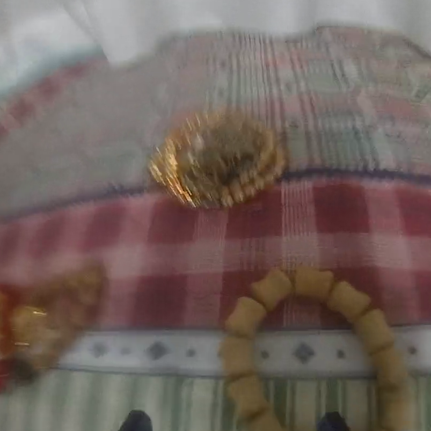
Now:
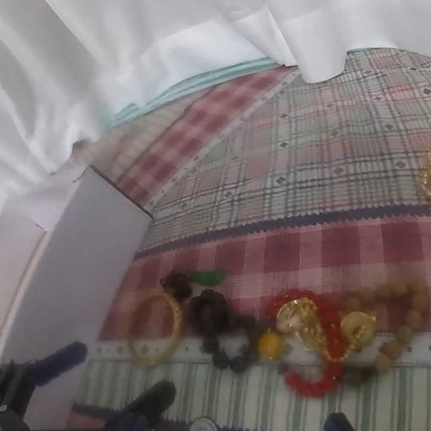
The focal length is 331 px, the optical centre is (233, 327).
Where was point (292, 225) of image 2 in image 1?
[22, 215]
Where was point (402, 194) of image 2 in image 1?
[126, 175]
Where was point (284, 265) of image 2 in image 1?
[4, 257]
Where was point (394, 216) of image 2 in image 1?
[109, 200]
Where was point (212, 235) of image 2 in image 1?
out of view
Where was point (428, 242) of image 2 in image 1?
[130, 227]
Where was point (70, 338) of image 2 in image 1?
out of view
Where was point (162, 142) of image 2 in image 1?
out of view
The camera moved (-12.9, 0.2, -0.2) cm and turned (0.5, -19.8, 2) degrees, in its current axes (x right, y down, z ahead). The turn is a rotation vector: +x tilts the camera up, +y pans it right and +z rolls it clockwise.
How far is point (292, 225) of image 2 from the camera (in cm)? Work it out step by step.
Same point in image 1: (22, 215)
Lens distortion: too large to triangulate
Depth ≈ 24.4 cm
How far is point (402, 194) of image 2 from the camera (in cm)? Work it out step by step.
Same point in image 1: (126, 175)
Lens distortion: too large to triangulate
Depth ≈ 20.6 cm
